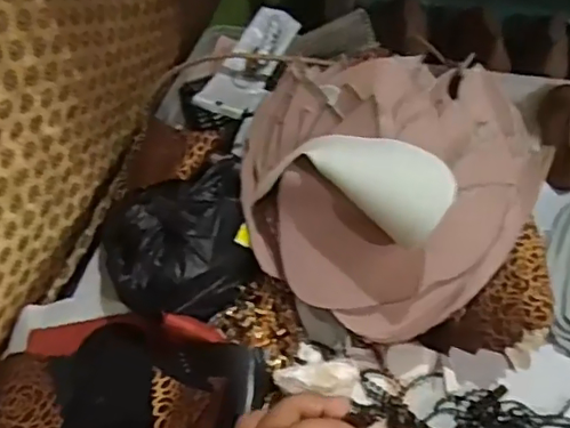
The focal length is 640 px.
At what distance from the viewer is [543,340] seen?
0.530 metres

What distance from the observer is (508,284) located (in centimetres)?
49.8

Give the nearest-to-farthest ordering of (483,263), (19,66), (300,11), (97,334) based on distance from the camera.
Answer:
1. (19,66)
2. (483,263)
3. (97,334)
4. (300,11)

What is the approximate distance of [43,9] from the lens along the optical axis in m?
0.452

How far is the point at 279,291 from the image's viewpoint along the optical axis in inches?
21.09

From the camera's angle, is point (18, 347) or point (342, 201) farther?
point (18, 347)

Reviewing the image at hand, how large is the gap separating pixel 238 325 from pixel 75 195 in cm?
19.4

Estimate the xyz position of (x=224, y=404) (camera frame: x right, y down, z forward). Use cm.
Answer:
(-4.4, 13.9, 47.0)

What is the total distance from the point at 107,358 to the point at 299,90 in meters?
0.270

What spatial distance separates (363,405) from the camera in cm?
49.3

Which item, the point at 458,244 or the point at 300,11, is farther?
the point at 300,11

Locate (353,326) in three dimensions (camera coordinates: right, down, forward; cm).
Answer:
(5.1, 8.5, 48.4)

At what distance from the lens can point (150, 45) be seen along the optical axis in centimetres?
65.8

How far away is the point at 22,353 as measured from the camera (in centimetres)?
54.2

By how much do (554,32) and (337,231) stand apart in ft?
1.693

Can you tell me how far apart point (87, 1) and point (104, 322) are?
26.8 cm

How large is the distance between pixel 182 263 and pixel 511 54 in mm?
560

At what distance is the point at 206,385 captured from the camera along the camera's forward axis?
48.4 centimetres

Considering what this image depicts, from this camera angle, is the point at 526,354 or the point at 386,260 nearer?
the point at 386,260

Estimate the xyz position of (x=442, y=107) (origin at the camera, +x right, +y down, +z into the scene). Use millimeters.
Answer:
(130, -88, 531)

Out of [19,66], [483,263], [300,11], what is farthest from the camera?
[300,11]

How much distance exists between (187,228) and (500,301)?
248mm

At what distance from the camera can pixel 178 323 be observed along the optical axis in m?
0.504
